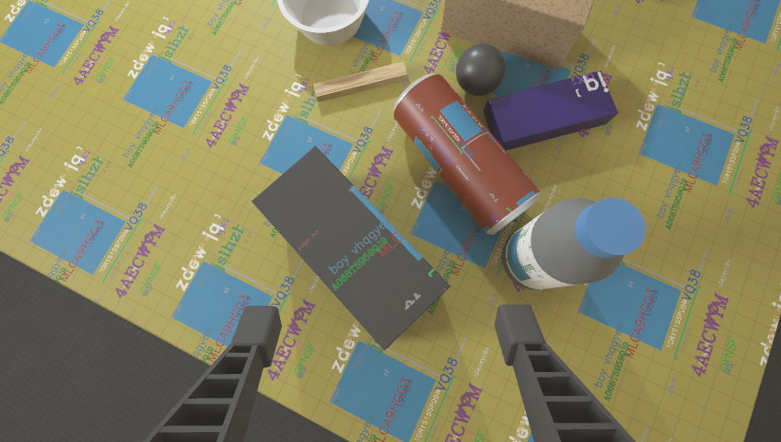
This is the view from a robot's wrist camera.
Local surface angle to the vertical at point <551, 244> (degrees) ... 26°
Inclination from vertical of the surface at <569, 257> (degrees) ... 26°
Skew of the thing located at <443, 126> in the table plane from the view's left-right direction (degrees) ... 54°
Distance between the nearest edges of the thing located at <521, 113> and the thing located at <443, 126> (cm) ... 0.7 cm
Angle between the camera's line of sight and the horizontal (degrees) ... 78°
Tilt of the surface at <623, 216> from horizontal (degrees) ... 0°
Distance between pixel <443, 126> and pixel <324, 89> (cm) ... 12.5 cm
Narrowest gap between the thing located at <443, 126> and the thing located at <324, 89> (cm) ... 2.8 cm
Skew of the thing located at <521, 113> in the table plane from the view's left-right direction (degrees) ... 15°
